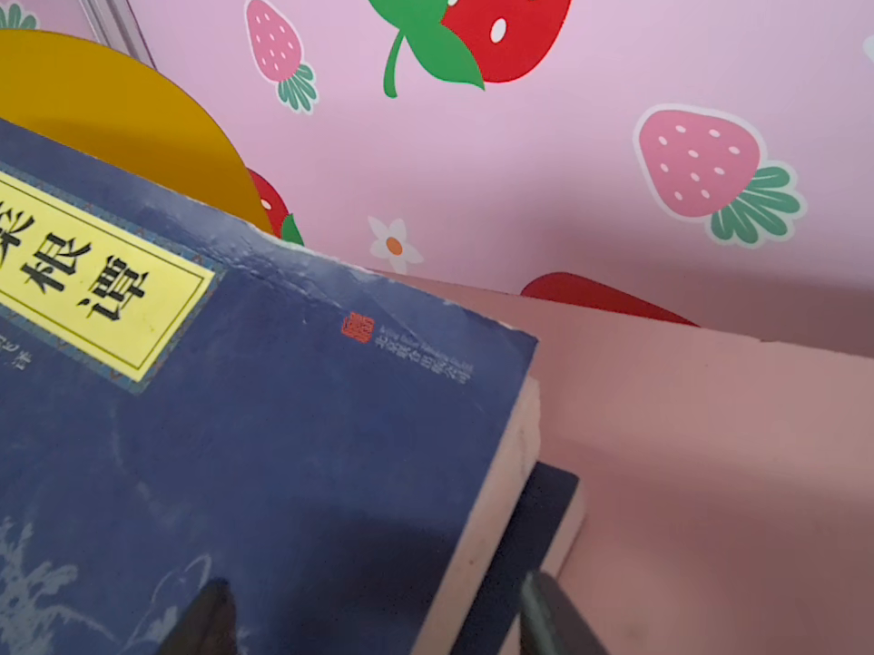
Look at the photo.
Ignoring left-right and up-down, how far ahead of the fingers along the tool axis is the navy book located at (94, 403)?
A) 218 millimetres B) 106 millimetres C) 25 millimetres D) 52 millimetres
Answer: D
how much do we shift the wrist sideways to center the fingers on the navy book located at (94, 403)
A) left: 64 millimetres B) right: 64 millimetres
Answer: A
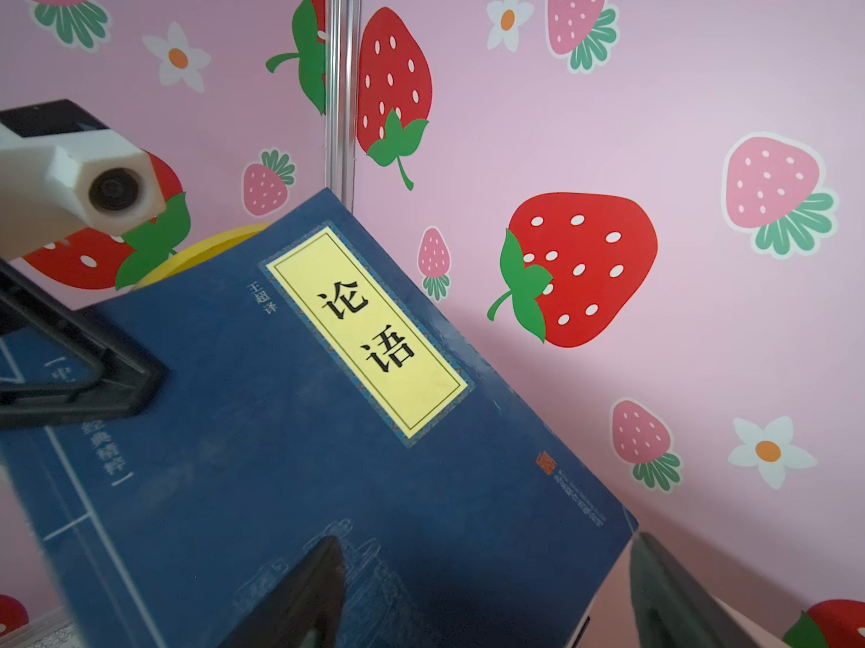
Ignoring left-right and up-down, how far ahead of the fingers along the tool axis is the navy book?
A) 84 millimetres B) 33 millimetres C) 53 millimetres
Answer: C
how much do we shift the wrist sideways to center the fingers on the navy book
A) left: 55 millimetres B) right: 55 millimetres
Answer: A
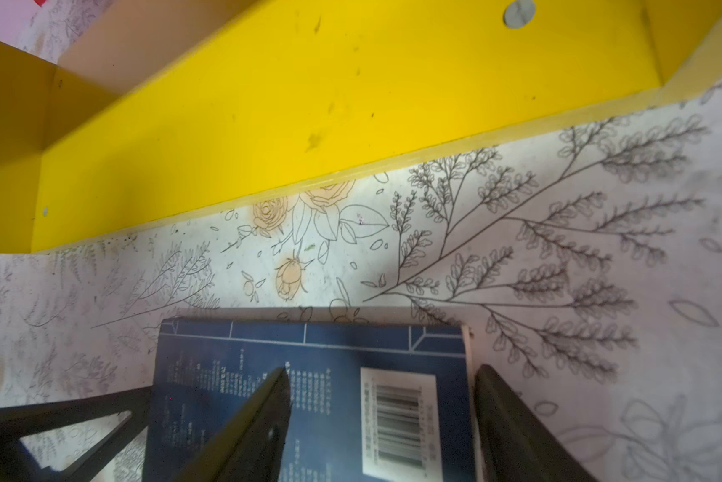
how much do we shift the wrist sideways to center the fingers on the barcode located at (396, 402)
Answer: right: 6 millimetres
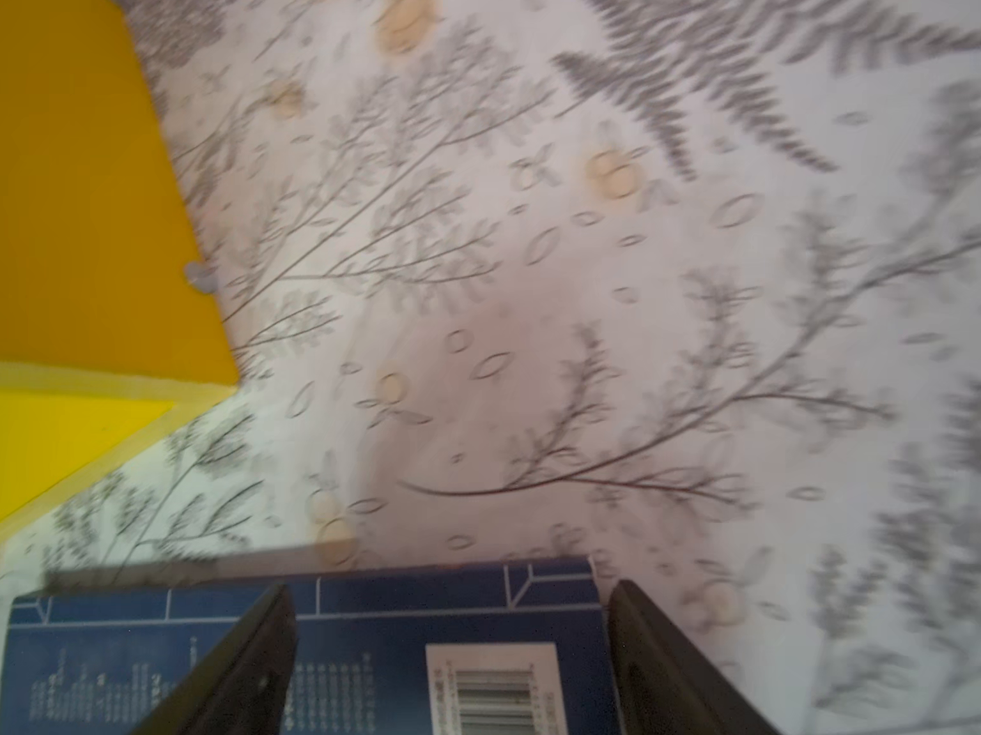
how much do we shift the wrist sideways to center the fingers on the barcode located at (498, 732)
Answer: right: 11 millimetres
